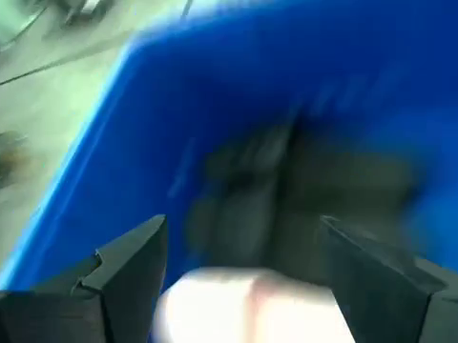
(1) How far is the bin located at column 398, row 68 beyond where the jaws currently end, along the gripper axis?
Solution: approximately 10 in
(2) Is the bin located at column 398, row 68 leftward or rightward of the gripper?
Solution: right
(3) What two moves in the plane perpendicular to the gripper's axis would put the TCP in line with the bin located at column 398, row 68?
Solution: 8 in to the right, then 2 in up
